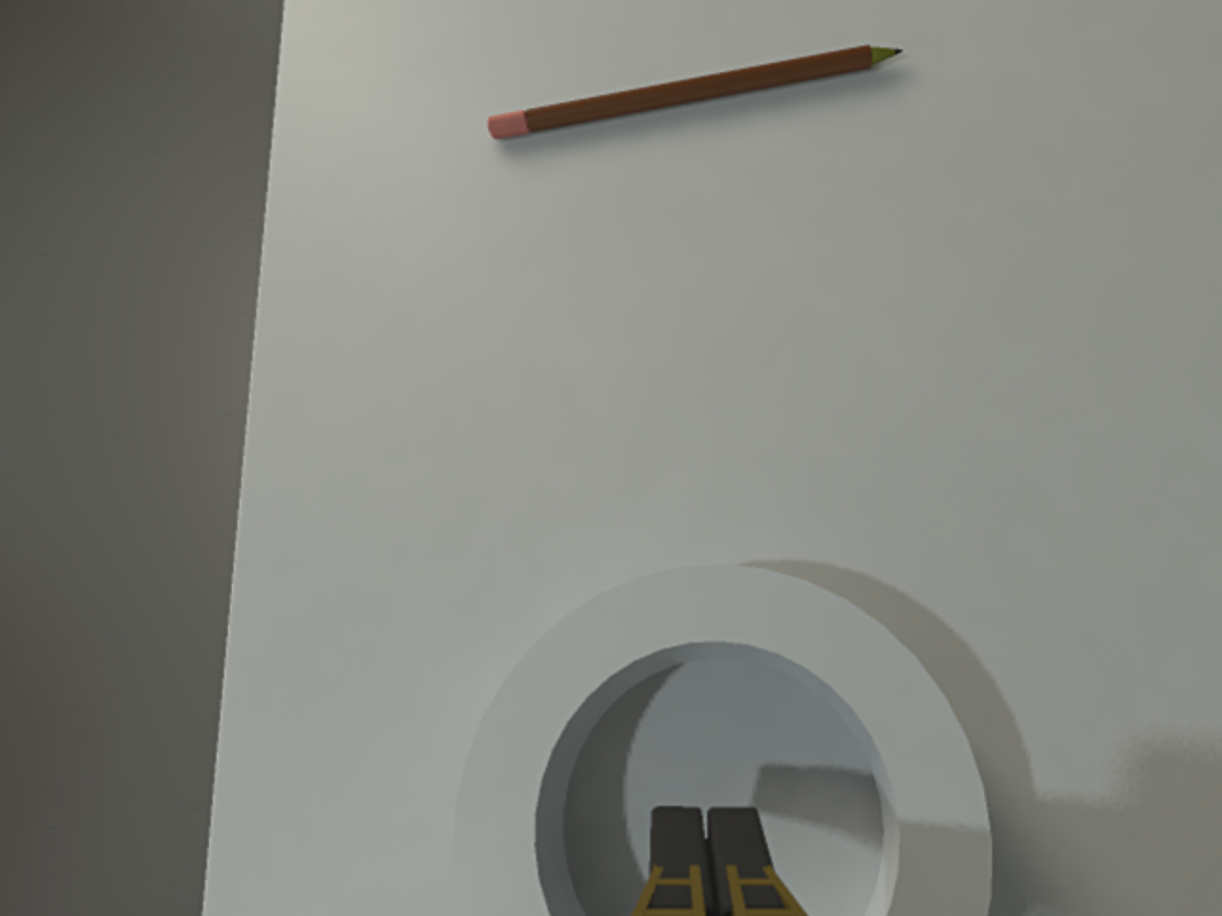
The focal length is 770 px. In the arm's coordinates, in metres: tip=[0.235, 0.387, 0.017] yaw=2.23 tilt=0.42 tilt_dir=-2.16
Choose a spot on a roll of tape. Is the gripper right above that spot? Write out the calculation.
Roll of tape: pixel (660, 631)
Spot straight below the gripper: (714, 823)
Gap right in the picture ≈ -0.010 m
Gap up in the picture ≈ 0.041 m
Picture right, in the arm's axes = (cos(yaw), sin(yaw)) = (cos(2.23), sin(2.23)) = (-0.612, 0.790)
Picture up, in the arm's axes = (-sin(yaw), cos(yaw)) = (-0.790, -0.612)
Move = gap right × picture right + gap up × picture up = -0.010 × (-0.612, 0.790) + 0.041 × (-0.790, -0.612) = (-0.026, -0.033) m
Target = tip + move = (0.235, 0.387) + (-0.026, -0.033) = (0.209, 0.354) m
Distance to move = √((-0.026)² + (-0.033)²) = 0.042 m
Lined up (within 0.02 m)? 0.042 ≥ 0.02, so no
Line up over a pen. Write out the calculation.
Pen: pixel (688, 90)
Spot straight below the gripper: (714, 823)
Gap right in the picture ≈ -0.005 m
Gap up in the picture ≈ 0.223 m
Picture right, in the arm's axes = (cos(yaw), sin(yaw)) = (cos(2.23), sin(2.23)) = (-0.612, 0.790)
Picture up, in the arm's axes = (-sin(yaw), cos(yaw)) = (-0.790, -0.612)
Move = gap right × picture right + gap up × picture up = -0.005 × (-0.612, 0.790) + 0.223 × (-0.790, -0.612) = (-0.173, -0.140) m
Target = tip + move = (0.235, 0.387) + (-0.173, -0.140) = (0.062, 0.247) m
Distance to move = √((-0.173)² + (-0.140)²) = 0.223 m
Lined up before moving (within 0.02 m)? 0.223 ≥ 0.02, so no
